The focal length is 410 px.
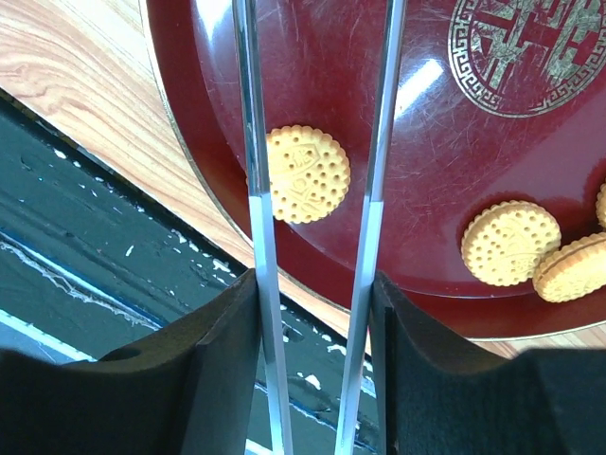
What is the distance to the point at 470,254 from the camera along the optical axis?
20.2 cm

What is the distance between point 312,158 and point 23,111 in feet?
0.454

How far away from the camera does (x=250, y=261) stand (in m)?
0.232

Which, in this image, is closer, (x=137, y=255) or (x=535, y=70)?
(x=535, y=70)

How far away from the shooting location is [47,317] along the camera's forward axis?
25.8cm

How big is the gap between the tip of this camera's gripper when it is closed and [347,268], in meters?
0.078

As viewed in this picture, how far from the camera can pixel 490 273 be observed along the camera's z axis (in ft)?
0.679

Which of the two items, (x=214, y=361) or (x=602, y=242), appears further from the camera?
(x=602, y=242)

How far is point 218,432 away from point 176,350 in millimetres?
33

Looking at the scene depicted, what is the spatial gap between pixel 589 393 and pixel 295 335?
0.776 ft

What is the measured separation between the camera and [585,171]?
187 mm

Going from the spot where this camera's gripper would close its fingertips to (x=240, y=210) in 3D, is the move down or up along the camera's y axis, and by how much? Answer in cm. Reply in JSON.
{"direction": "up", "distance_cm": 2.6}

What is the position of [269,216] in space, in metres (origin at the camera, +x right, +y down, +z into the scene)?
(-0.011, -0.004, 0.134)

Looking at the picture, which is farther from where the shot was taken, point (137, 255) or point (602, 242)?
point (137, 255)

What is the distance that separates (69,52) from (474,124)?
0.596 feet

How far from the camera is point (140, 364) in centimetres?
6.6

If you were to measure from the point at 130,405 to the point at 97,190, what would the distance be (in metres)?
0.184

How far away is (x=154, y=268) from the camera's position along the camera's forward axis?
0.786 ft

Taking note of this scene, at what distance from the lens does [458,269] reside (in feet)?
0.724

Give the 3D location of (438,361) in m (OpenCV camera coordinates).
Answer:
(0.023, 0.022, 0.067)

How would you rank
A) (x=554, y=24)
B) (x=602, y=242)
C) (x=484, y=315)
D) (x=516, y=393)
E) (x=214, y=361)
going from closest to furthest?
(x=516, y=393)
(x=214, y=361)
(x=554, y=24)
(x=602, y=242)
(x=484, y=315)

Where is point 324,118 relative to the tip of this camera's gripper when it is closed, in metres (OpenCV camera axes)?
(0.004, -0.068, 0.035)

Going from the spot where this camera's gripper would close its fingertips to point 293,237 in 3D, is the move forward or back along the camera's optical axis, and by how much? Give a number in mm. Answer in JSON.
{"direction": "forward", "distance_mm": 64}

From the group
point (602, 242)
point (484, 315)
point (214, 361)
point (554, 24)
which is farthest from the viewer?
point (484, 315)

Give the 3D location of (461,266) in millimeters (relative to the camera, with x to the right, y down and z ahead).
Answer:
(88, 22, 220)

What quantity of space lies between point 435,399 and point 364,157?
0.143 metres

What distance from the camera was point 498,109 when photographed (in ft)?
0.576
